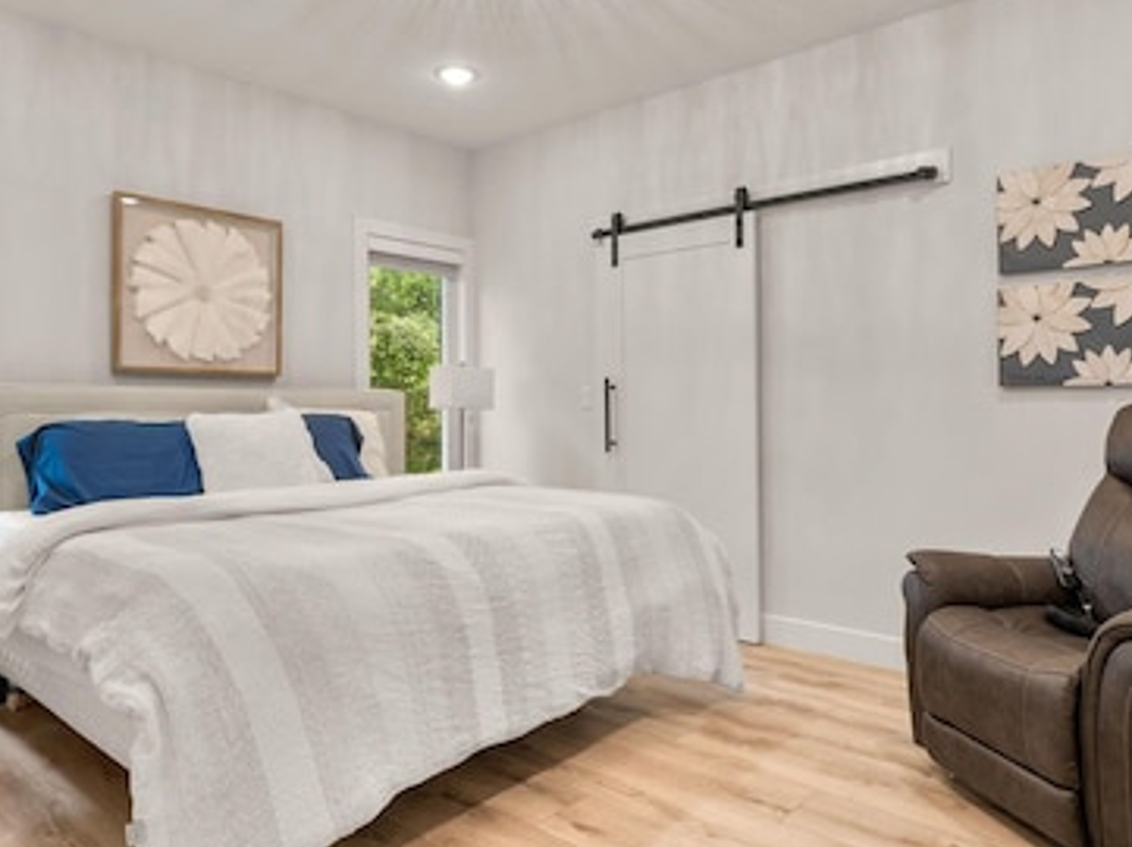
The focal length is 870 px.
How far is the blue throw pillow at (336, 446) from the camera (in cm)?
384.8
